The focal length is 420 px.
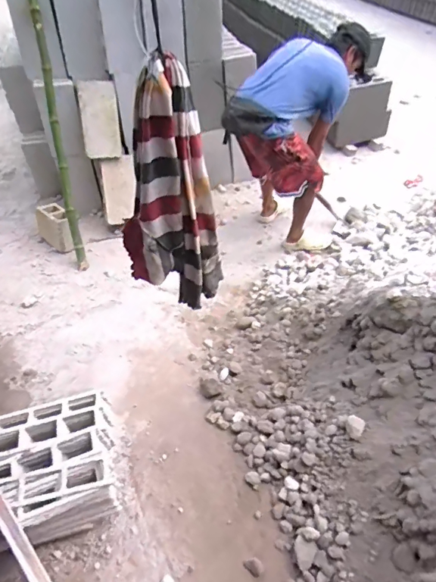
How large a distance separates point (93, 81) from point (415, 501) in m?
2.566

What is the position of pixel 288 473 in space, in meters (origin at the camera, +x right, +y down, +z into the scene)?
(0.224, 0.582, 1.343)

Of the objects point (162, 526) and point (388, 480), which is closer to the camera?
point (388, 480)

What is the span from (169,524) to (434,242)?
1701mm

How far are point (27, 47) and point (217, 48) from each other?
3.373 ft

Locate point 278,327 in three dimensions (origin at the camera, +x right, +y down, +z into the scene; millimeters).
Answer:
(262, 160, 1826)

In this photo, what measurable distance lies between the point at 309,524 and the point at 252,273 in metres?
1.313

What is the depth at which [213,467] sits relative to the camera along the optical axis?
4.689 ft

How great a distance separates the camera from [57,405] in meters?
1.453

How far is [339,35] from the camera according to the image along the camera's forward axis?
1.978m

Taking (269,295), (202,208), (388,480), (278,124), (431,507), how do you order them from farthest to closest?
1. (269,295)
2. (278,124)
3. (388,480)
4. (431,507)
5. (202,208)

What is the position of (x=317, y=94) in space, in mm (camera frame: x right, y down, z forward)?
(466, -919, 1964)

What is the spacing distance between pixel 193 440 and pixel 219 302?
2.620ft

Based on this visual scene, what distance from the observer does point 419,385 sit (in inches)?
46.46

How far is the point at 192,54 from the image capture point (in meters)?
2.448

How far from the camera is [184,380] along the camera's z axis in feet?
5.601

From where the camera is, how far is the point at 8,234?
2.602m

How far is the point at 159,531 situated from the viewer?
51.86 inches

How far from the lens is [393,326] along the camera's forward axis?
4.165ft

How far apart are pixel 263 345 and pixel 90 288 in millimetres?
996

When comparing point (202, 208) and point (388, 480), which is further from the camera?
point (388, 480)

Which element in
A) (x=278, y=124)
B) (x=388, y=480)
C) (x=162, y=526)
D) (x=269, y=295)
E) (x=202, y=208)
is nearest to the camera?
(x=202, y=208)

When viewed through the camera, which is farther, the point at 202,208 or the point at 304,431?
the point at 304,431
